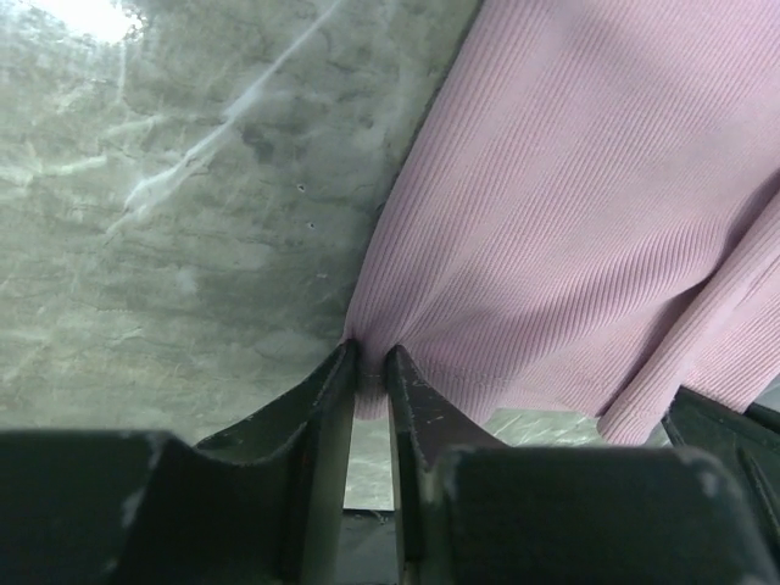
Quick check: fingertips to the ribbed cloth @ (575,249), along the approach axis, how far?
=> about 20 mm
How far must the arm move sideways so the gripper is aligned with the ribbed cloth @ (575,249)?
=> right 61 mm
